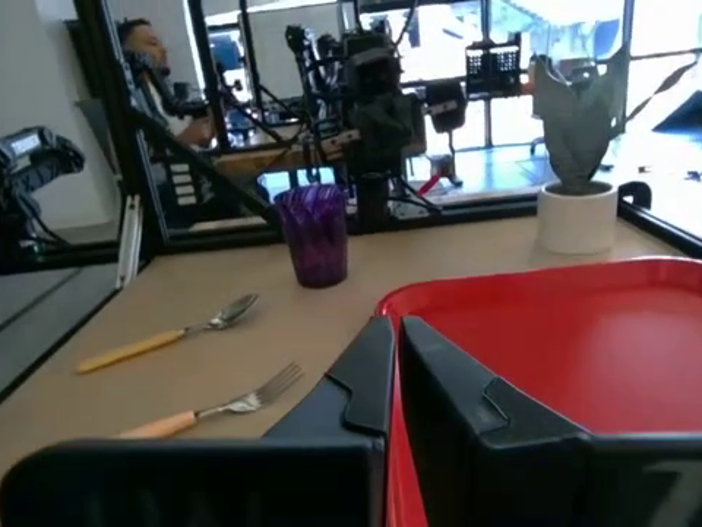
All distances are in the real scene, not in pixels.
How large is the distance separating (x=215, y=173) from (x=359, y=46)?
343mm

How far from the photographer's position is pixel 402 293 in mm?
522

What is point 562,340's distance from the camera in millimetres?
442

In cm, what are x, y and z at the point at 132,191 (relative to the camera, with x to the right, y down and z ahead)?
(-37.4, -12.4, 82.1)

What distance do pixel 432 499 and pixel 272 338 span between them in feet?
1.489

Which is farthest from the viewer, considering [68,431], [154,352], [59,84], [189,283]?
[59,84]

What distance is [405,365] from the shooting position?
0.305ft

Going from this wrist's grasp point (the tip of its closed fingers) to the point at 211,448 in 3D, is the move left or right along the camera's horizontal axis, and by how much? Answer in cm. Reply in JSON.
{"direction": "left", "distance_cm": 2.3}

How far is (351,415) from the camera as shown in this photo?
2.51 inches

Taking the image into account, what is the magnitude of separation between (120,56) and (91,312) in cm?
40.3

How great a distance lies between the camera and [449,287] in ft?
1.723

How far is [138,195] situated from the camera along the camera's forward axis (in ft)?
2.708

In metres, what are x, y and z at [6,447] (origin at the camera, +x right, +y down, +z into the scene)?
(-0.285, 0.152, 0.395)

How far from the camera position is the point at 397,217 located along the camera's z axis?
819 millimetres

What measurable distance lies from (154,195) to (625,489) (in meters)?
0.888

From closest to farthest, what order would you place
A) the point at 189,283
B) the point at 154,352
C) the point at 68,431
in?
the point at 68,431
the point at 154,352
the point at 189,283

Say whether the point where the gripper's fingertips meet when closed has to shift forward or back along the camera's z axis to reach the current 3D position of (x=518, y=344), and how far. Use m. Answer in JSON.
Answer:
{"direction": "forward", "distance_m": 0.335}

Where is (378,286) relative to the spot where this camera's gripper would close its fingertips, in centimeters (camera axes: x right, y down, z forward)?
(2.3, 1.1, 51.2)

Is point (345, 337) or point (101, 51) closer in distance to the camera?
point (345, 337)

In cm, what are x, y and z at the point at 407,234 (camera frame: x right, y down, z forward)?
(9.5, -4.8, 80.3)

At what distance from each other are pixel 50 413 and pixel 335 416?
1.558 feet

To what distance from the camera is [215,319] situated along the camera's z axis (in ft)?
1.862

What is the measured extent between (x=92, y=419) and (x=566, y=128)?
0.607m

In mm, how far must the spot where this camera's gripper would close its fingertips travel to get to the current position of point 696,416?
349

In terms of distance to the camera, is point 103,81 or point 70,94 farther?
point 70,94

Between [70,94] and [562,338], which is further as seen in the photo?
[70,94]

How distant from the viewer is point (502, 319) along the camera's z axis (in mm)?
491
